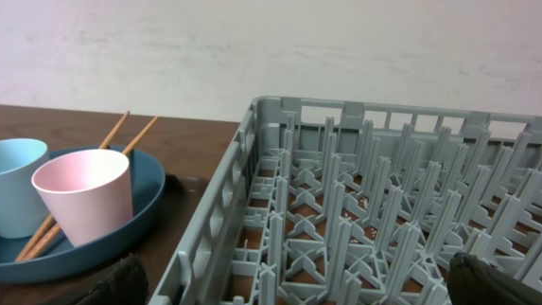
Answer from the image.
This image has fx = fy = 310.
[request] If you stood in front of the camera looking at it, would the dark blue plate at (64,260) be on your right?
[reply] yes
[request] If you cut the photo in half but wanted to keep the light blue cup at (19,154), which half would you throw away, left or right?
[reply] right
